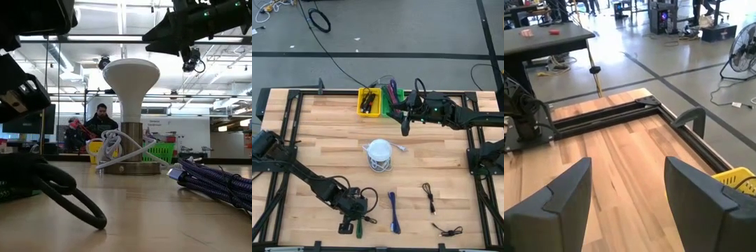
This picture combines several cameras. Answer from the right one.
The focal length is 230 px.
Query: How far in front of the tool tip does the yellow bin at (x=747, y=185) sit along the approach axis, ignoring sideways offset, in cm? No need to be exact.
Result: 22
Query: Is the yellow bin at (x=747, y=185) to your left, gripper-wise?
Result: No.
